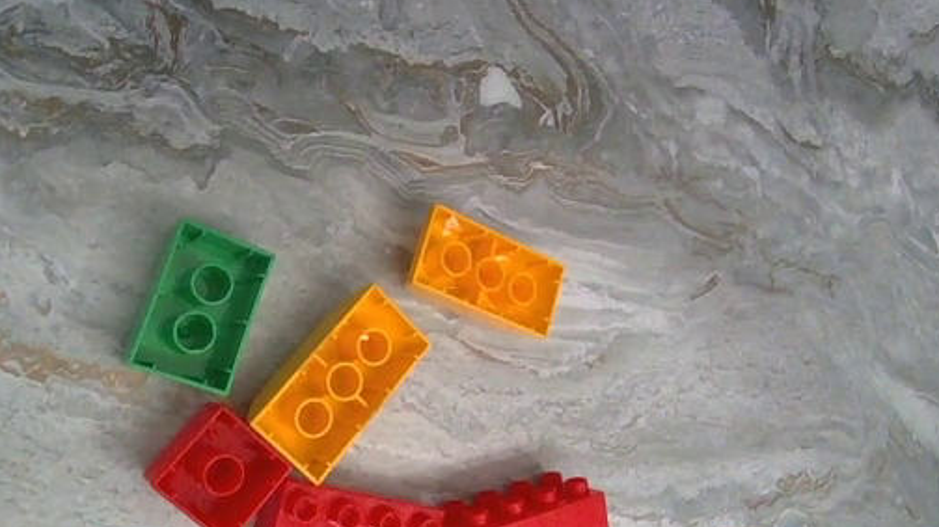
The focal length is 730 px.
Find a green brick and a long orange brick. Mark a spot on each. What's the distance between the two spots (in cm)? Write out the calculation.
Green brick: pixel (202, 308), depth ≈ 23.3 cm
Long orange brick: pixel (341, 382), depth ≈ 25.2 cm
Gap in the image plane ≈ 5.0 cm
Depth gap = 25.2 − 23.3 = 1.9 cm
Distance = √(gap in the image plane² + depth gap²) = √(5.0² + 1.9²) = 5.3 cm
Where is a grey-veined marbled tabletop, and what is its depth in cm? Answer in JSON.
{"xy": [712, 187], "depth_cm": 37.4}
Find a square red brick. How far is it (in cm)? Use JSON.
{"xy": [218, 470], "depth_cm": 22.9}
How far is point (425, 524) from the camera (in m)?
0.257
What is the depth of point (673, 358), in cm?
35.3
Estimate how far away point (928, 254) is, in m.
0.470
